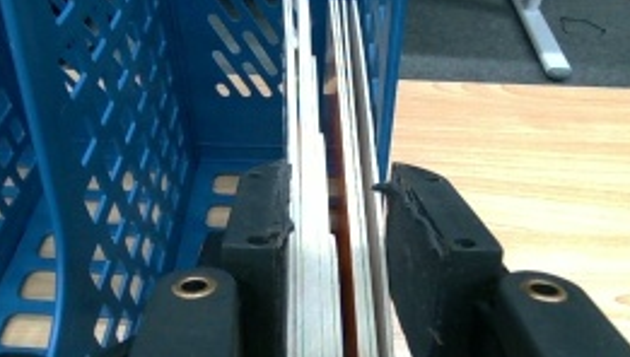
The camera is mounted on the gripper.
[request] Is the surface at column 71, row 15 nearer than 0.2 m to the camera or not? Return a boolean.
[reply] true
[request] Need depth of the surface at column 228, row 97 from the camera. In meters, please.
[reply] 0.269 m
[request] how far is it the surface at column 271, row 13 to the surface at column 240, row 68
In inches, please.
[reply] 1.3 in
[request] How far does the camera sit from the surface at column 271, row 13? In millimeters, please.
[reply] 236 mm
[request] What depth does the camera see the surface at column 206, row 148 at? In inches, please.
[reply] 11.5 in
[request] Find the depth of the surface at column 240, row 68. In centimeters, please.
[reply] 25.6 cm
